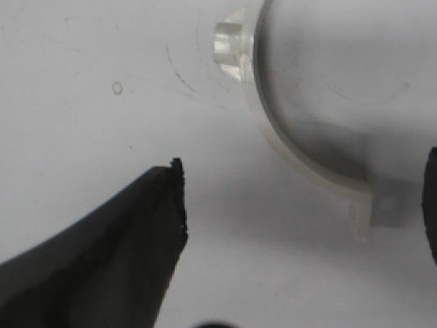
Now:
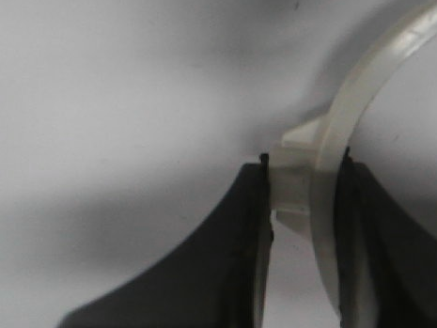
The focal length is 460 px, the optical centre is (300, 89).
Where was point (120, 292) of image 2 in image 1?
on the gripper
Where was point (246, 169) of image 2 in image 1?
on the gripper
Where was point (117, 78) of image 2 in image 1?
out of view
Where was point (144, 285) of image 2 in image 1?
on the gripper
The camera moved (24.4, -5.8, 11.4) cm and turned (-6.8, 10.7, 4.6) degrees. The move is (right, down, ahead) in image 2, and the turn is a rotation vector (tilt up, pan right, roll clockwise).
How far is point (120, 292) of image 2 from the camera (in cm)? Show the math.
Match in image 1: it moves with the camera, so can't triangulate
Depth ≈ 6.5 cm
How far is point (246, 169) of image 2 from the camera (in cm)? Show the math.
Match in image 1: it moves with the camera, so can't triangulate
Depth ≈ 11.8 cm
